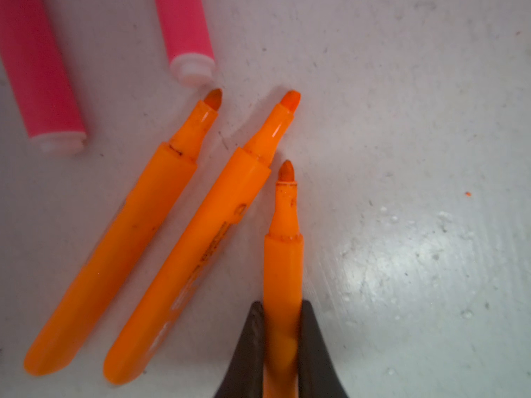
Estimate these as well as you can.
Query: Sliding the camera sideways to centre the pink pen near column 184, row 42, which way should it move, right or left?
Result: Left
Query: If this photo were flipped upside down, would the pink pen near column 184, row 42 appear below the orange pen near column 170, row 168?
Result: Yes
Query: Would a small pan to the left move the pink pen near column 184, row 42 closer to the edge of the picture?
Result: No
